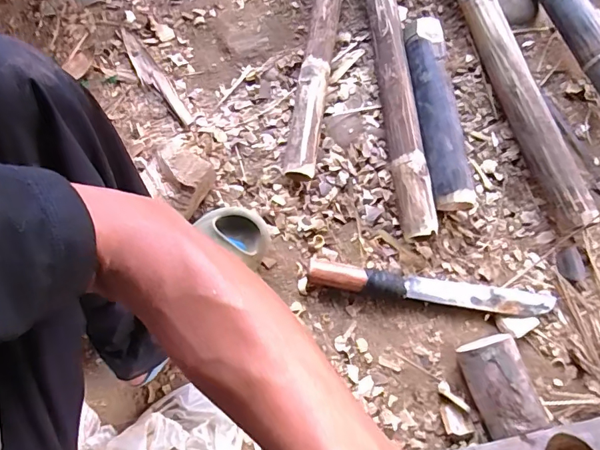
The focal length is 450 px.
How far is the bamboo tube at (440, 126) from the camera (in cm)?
72.7
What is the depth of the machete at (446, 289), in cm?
64.4
